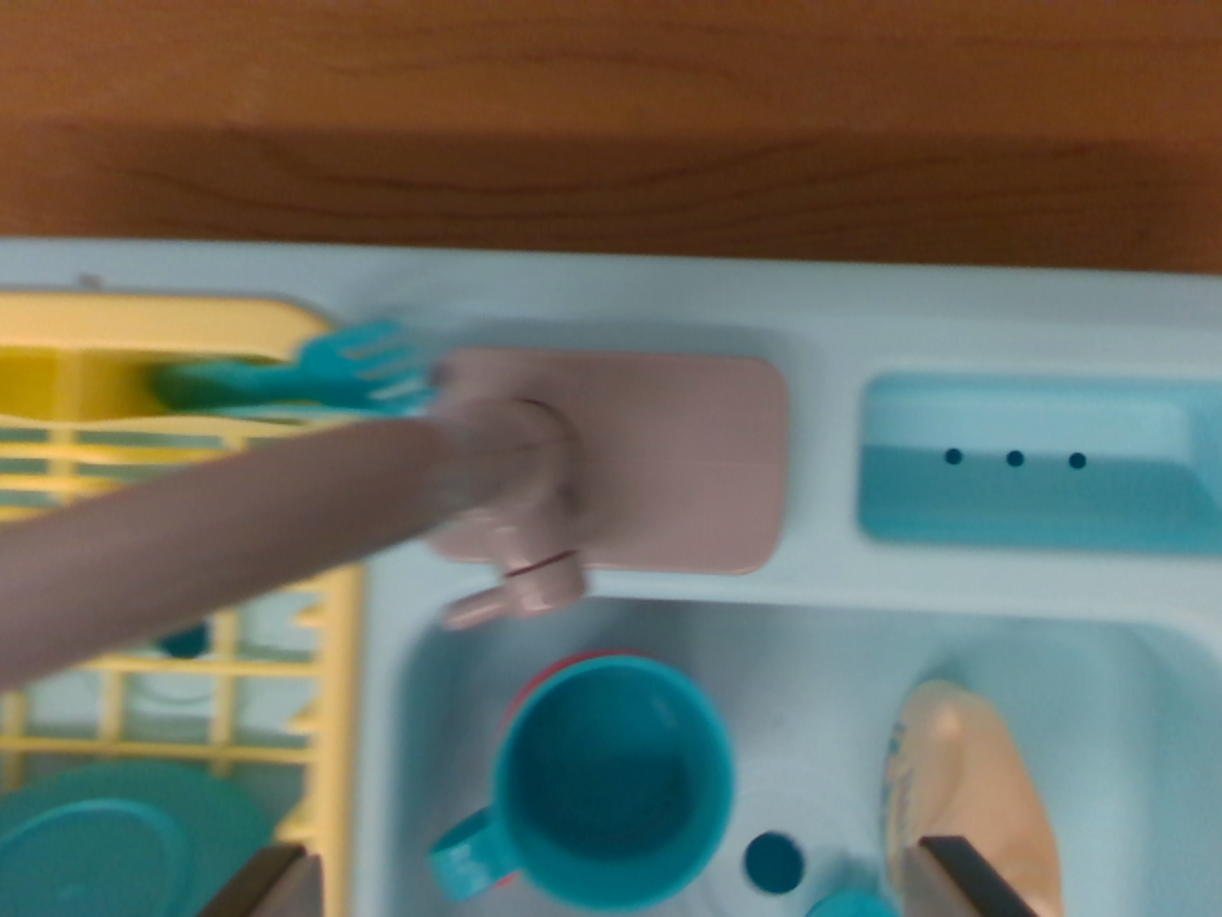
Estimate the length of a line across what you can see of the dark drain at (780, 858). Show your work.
Real span ~ 1.6 cm
Opposite edges: (751, 878), (797, 848)
Apparent span = sqrt((797 - 751)**2 + (878 - 848)**2) = 55 px
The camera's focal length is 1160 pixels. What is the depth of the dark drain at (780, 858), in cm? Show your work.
Distance from the camera = focal length * real span / apparent span = 1160 * 1.6 / 55 = 33.7 cm
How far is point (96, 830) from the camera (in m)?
0.31
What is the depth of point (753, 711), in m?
0.34
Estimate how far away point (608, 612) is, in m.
0.34
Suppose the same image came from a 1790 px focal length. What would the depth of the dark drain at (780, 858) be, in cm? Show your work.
Distance from the camera = focal length * real span / apparent span = 1790 * 1.6 / 55 = 52.1 cm
